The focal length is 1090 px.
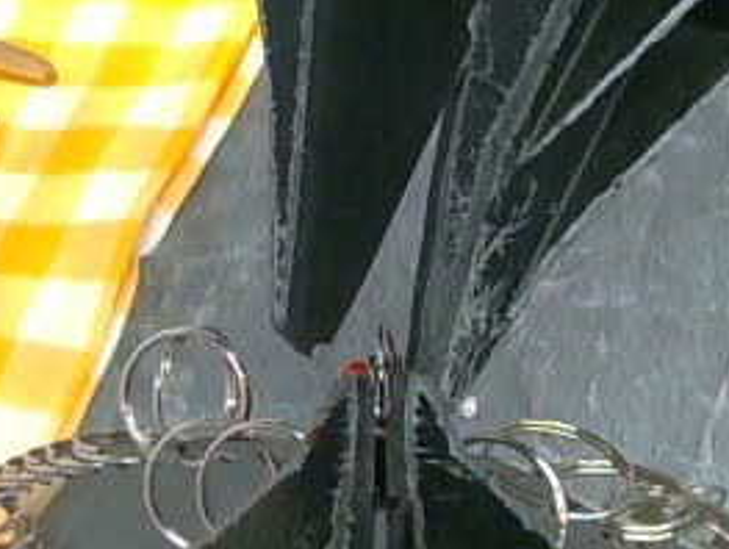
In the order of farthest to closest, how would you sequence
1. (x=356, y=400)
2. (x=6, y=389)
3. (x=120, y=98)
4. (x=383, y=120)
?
1. (x=120, y=98)
2. (x=6, y=389)
3. (x=383, y=120)
4. (x=356, y=400)

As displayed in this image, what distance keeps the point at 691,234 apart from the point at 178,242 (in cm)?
18.8

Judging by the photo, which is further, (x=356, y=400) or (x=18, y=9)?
(x=18, y=9)

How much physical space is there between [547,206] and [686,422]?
20.7cm

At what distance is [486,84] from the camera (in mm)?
137

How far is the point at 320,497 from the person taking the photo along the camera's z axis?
102 millimetres

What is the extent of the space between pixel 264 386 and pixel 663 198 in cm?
16.2

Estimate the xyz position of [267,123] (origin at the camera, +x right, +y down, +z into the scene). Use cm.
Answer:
(-3.9, -6.1, 43.9)

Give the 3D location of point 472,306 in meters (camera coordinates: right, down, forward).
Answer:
(0.015, 0.004, 0.151)

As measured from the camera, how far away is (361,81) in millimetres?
161

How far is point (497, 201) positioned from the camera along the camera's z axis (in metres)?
0.14

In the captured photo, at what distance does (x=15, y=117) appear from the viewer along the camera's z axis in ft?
1.47

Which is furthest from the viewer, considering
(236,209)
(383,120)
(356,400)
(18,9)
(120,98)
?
(18,9)

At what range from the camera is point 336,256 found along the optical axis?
0.17m

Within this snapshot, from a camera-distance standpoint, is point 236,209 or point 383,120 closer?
point 383,120

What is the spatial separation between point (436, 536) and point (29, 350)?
305 mm

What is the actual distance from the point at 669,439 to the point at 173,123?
0.22 meters

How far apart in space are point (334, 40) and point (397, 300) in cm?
23.4

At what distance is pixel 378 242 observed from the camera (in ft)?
0.59

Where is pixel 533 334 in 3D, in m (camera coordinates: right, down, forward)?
(0.058, 0.020, 0.369)

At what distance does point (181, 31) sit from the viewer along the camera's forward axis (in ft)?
1.52

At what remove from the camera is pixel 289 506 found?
10.0 cm

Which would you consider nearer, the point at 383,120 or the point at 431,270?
the point at 431,270
